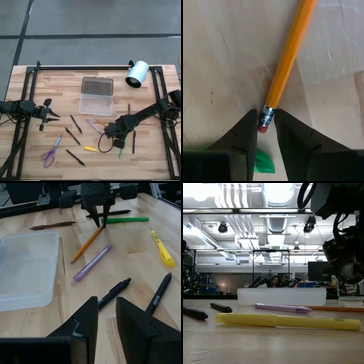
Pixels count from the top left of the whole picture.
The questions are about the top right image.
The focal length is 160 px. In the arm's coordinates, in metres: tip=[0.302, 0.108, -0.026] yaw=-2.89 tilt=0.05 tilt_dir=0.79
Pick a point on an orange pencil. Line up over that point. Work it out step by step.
Orange pencil: pixel (288, 54)
Spot straight below the gripper: (271, 117)
Gap right in the picture ≈ 0.009 m
Gap up in the picture ≈ 0.041 m
Picture right, in the arm's axes = (cos(yaw), sin(yaw)) = (cos(-2.89), sin(-2.89)) = (-0.969, -0.249)
Picture up, in the arm's axes = (-sin(yaw), cos(yaw)) = (0.249, -0.969)
Move = gap right × picture right + gap up × picture up = 0.009 × (-0.969, -0.249) + 0.041 × (0.249, -0.969) = (0.001, -0.042) m
New position = tip + move = (0.302, 0.108) + (0.001, -0.042) = (0.303, 0.066) m
Length of the move = √(0.001² + (-0.042)²) = 0.042 m
Lined up to begin with (within 0.02 m)? 0.042 ≥ 0.02, so no
